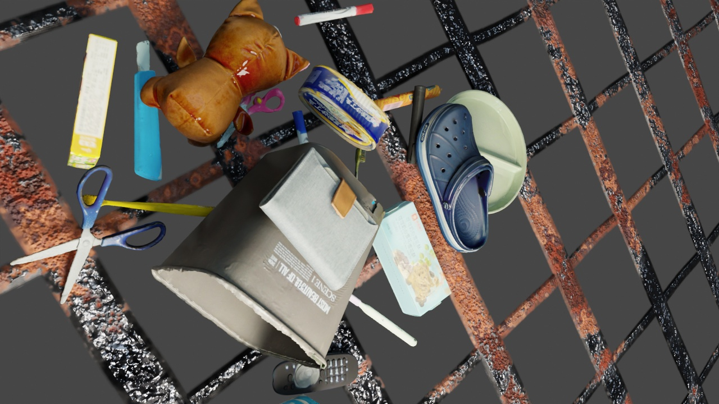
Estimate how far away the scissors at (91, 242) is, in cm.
61.0
